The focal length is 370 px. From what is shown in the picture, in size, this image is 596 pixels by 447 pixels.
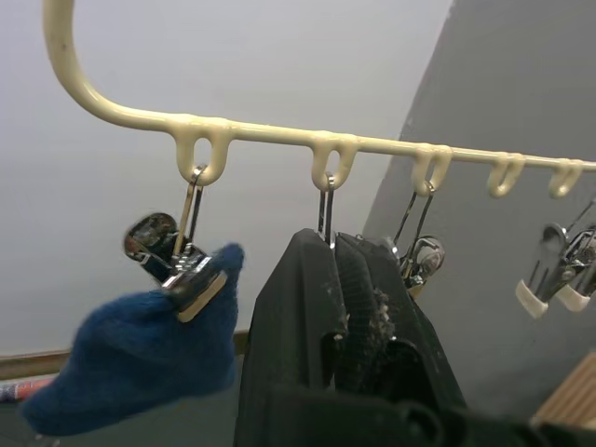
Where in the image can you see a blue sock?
[141,372]

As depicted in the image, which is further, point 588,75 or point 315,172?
point 588,75

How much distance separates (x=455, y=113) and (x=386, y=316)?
78.5 centimetres

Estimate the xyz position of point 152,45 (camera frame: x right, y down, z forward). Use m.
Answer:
(-0.223, -0.274, 0.551)

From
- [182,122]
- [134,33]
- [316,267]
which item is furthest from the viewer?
[134,33]

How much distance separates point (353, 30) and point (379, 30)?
2.54 inches

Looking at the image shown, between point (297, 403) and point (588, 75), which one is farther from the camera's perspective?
point (588, 75)

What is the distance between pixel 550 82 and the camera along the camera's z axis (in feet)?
1.931

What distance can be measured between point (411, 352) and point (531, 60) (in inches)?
28.75

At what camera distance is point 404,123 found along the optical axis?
841mm

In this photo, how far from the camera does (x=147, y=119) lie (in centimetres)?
11.3

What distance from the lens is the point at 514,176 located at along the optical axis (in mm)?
170

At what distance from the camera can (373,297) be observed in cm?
7.1

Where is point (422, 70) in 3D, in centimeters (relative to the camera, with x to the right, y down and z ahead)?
(27.3, -33.9, 79.5)

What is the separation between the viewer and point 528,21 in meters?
0.605

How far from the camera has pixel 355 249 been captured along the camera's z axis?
0.088 meters

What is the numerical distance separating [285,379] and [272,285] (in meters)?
0.021

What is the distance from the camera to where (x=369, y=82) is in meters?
0.759
